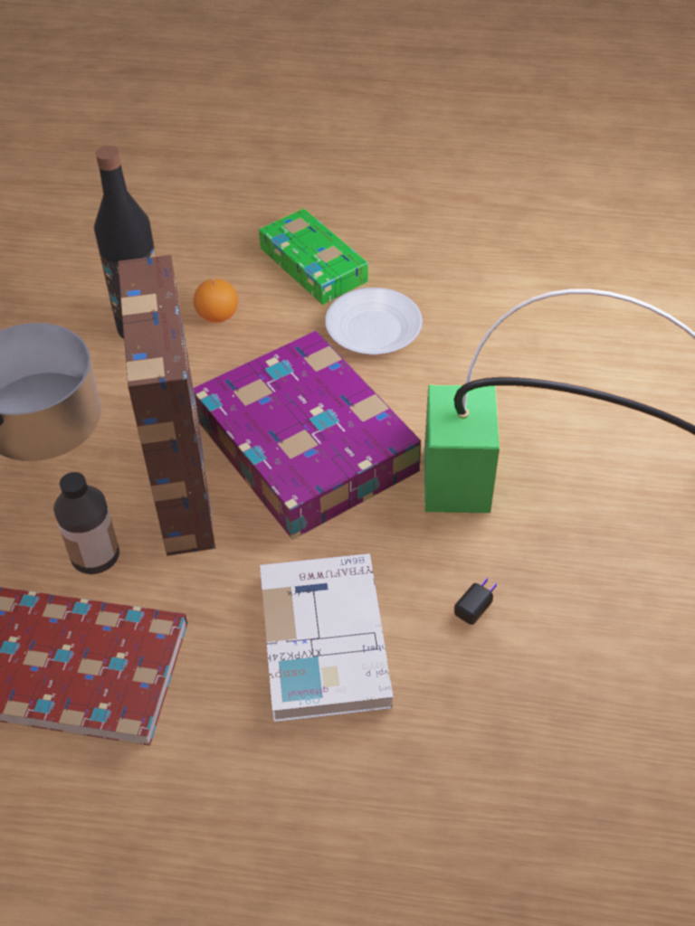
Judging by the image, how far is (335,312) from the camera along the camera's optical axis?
1671 mm

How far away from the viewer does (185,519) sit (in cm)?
136.3

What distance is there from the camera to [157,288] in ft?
4.190

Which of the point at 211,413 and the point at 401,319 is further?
the point at 401,319

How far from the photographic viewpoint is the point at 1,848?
1.177 metres

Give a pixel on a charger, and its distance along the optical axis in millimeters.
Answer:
(474, 602), 1335 millimeters

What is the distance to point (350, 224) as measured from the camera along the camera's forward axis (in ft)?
6.002

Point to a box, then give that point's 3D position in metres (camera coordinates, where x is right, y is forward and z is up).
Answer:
(307,433), at (-0.052, 1.456, 0.038)

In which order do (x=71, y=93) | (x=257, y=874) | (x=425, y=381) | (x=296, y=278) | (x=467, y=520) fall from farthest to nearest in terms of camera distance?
(x=71, y=93) → (x=296, y=278) → (x=425, y=381) → (x=467, y=520) → (x=257, y=874)

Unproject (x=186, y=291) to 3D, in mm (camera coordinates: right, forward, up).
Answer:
(-245, 1730, 261)

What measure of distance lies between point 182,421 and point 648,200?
999 millimetres

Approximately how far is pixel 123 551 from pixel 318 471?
26.4 cm

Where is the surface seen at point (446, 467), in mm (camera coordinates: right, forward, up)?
(121, 1380, -5)

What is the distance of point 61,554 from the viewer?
1.416 meters

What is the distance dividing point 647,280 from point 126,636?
958 mm

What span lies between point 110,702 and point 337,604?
280 millimetres

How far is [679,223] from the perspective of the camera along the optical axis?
182.2cm

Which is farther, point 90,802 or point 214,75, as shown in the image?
point 214,75

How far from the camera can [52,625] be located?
4.342 ft
